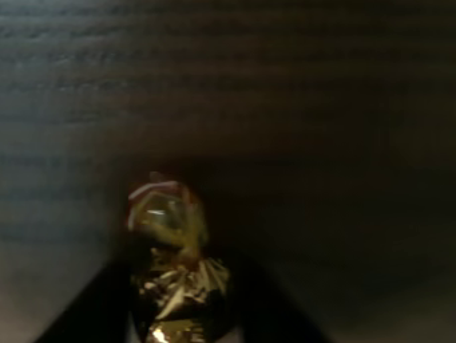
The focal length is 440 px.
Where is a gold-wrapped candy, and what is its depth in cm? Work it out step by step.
Position in the image: (182, 278)
Opposite edges: (134, 271), (224, 265)
Apparent size = √((224 - 134)² + (271 - 265)²) = 90 px
Real size ≈ 1.7 cm
Depth = focal length × real size / apparent size = 440 × 1.7 / 90 = 8.3 cm
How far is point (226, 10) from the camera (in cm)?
7.3
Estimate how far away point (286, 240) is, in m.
0.09
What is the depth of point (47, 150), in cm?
8.3
